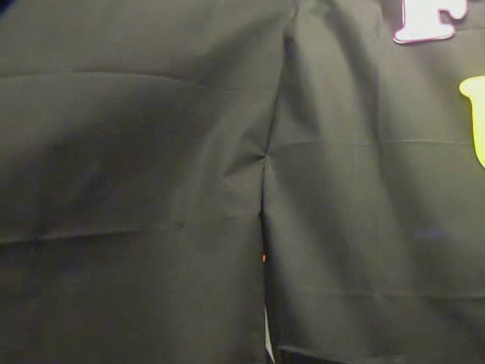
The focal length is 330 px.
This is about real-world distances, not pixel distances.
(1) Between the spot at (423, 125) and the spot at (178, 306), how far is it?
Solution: approx 72.5 cm
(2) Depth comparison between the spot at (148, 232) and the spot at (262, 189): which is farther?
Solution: The spot at (262, 189) is more distant.
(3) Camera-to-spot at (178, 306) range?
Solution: Approximately 67.0 cm.
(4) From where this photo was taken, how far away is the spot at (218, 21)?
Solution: Roughly 88.2 cm.
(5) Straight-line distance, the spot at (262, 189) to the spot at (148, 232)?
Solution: Somewhere around 30.5 cm.
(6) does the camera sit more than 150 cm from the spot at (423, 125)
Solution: nope
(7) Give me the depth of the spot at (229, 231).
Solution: Around 75.8 cm.
